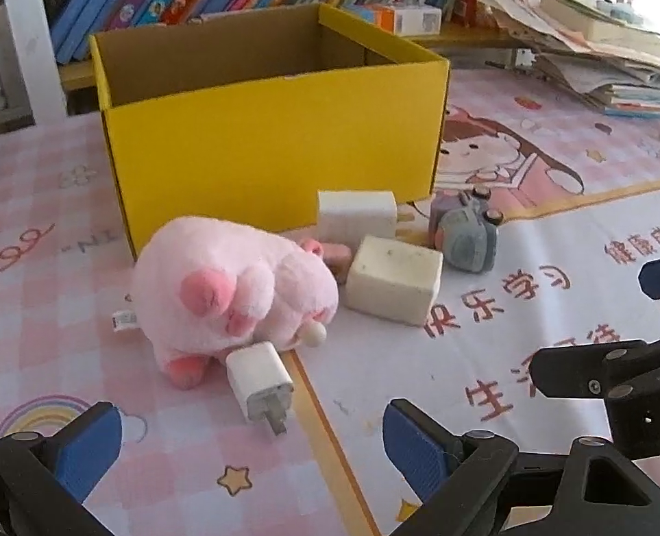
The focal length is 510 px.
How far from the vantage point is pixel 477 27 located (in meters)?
0.746

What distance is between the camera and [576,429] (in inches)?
9.98

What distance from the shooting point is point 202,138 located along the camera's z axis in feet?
0.967

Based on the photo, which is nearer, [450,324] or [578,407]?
[578,407]

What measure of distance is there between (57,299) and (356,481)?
22.5 cm

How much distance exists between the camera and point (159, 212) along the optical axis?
31.3 centimetres

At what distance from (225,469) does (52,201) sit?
29.6 cm

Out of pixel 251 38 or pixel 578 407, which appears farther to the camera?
pixel 251 38

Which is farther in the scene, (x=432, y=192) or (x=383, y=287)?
(x=432, y=192)

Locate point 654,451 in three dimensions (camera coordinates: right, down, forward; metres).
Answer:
(0.087, 0.046, 0.108)

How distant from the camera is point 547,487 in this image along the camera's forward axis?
8.7 cm

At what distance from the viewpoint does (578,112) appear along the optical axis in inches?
24.02

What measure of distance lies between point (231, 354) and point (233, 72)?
333mm

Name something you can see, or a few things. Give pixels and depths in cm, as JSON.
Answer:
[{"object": "white block", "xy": [392, 278], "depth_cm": 29.6}, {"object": "grey toy car", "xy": [465, 234], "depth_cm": 32.6}, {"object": "small white plug charger", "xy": [261, 382], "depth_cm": 23.9}, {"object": "open yellow box", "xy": [273, 135], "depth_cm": 31.5}, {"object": "pink plush pig", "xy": [232, 293], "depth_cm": 23.0}]

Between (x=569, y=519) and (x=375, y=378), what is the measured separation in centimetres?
21.1

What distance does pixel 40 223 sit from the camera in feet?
1.208

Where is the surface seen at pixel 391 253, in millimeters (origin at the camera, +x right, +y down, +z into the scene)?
(38, -9, 314)

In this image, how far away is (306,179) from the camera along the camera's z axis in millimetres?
348
